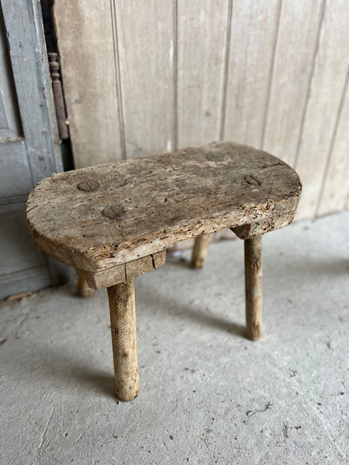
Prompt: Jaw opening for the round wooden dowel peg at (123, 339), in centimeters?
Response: 3.8cm

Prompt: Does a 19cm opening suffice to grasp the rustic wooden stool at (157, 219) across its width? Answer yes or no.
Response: no

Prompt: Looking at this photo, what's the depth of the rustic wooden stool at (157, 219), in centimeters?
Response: 96.1cm

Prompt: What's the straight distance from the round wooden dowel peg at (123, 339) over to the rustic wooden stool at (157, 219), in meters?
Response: 0.217m

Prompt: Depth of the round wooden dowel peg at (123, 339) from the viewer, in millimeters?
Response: 1033mm

